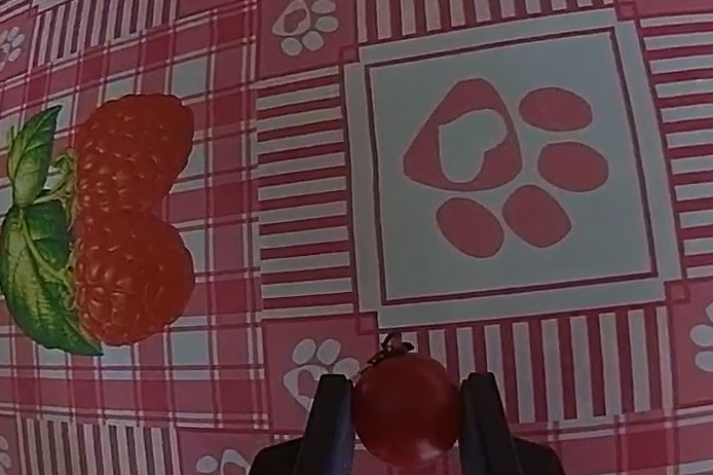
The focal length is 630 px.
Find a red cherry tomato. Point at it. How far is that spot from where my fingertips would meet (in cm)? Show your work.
Where the fingertips would meet: at (407, 411), depth: about 12.9 cm
Red cherry tomato: at (407, 409), depth: about 11.2 cm
Ahead = object depth - fingertip depth = 11.2 - 12.9 = -1.7 cm
Right of the fingertips: about 0.0 cm
Down from the fingertips: about -0.5 cm
Straight-line distance = sqrt(ahead^2 + right^2 + down^2) = sqrt((-1.7)^2 + 0.0^2 + (-0.5)^2) = 1.8 cm
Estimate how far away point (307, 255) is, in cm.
15.5
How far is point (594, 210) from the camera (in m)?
0.140
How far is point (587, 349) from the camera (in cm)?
13.5
